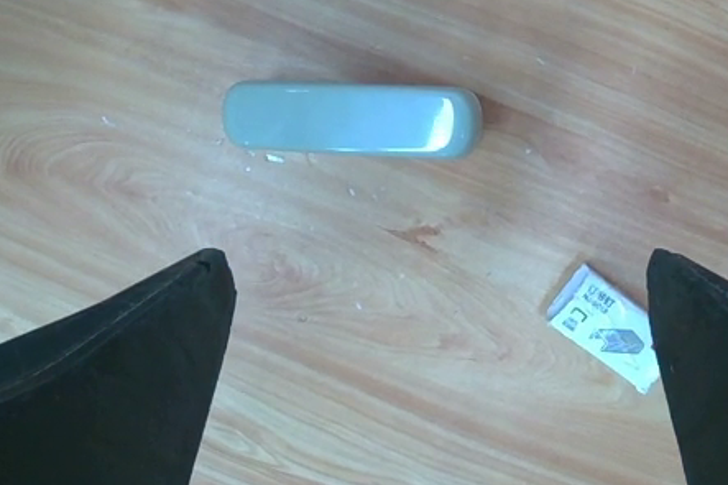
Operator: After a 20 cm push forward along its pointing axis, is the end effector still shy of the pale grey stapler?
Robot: no
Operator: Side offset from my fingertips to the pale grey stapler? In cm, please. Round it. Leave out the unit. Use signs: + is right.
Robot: -3
